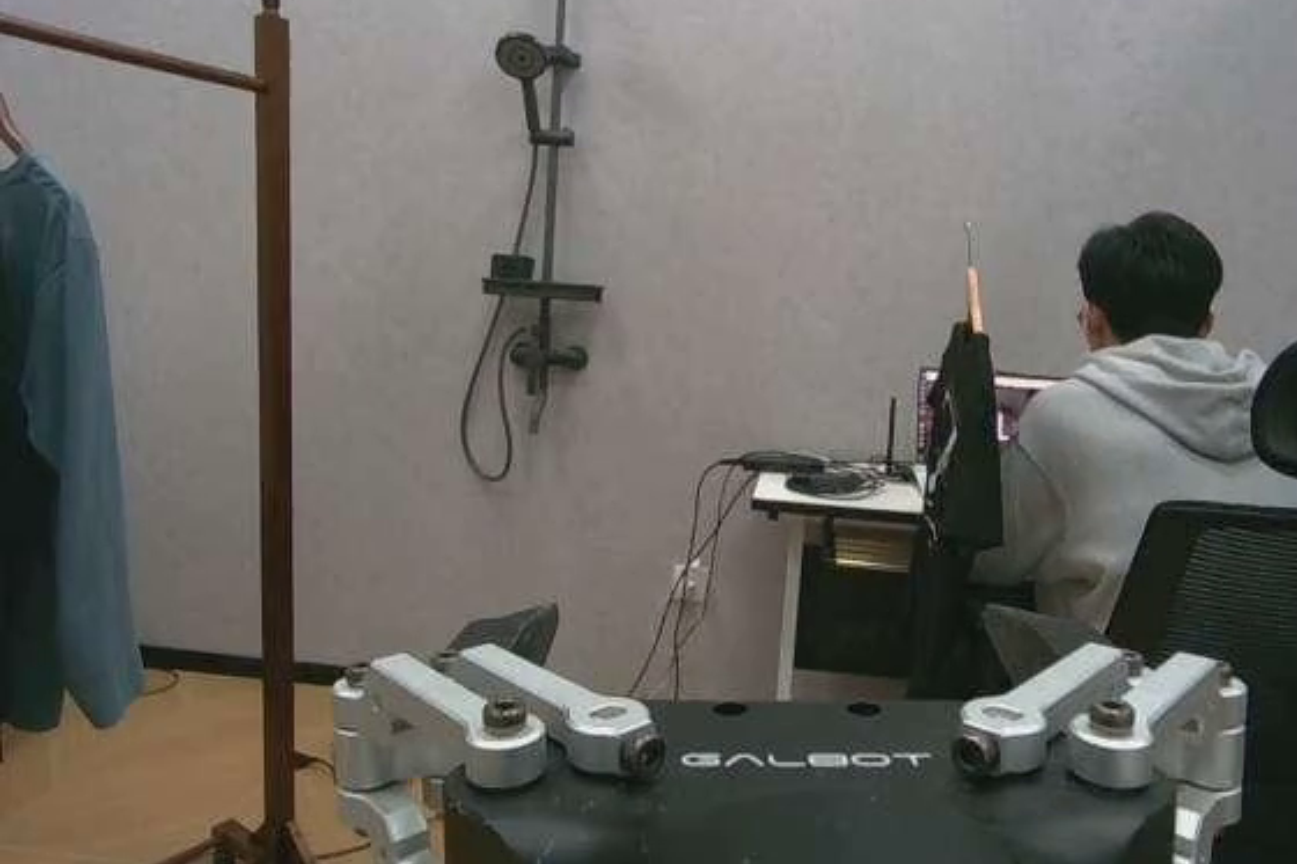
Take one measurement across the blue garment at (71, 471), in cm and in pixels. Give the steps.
Physical size ~ 57.5 cm
Endpoints: (71, 195), (71, 691)
Apparent size = 691 - 195 = 496 px
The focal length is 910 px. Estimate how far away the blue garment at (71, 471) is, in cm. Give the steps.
Distance from the camera = focal length * physical size / apparent size = 910 * 57.5 / 496 = 105.5 cm
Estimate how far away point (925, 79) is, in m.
2.154
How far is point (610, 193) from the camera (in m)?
2.256
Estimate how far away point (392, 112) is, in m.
2.284
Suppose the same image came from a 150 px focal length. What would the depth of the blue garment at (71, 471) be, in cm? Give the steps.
Distance from the camera = focal length * physical size / apparent size = 150 * 57.5 / 496 = 17.4 cm
